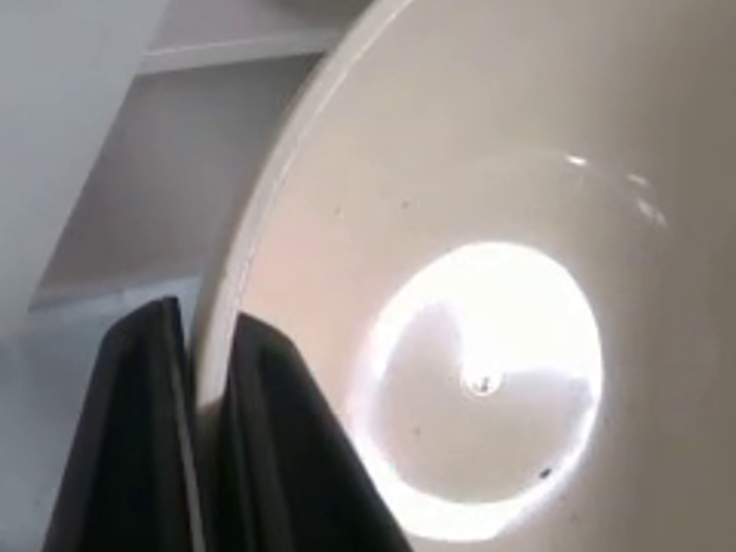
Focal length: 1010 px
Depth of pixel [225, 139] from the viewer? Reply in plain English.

The camera is 72.9 cm from pixel [225, 139].

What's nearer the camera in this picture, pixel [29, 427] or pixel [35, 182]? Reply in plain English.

Pixel [35, 182] is nearer.

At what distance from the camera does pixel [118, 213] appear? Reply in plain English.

68.0 cm.

